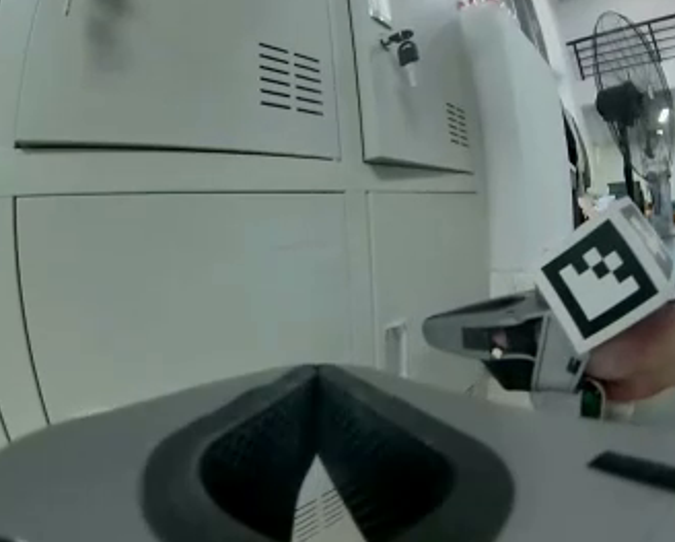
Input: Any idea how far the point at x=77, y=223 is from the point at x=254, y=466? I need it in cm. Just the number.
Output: 17.0
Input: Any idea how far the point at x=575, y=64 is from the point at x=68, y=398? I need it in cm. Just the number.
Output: 606.9
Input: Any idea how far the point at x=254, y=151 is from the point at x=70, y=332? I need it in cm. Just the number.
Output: 17.9
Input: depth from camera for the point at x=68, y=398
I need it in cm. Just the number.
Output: 15.5
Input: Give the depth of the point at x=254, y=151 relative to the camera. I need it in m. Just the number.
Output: 0.221
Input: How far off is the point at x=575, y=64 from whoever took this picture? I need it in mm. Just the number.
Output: 3572
